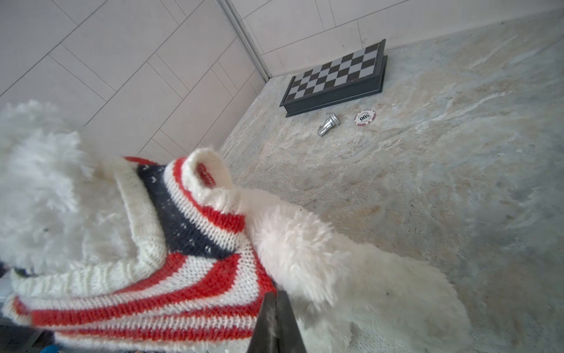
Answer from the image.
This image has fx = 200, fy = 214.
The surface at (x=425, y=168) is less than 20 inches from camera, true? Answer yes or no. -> yes
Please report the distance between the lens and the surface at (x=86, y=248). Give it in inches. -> 4.4
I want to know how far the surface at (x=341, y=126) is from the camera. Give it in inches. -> 17.2
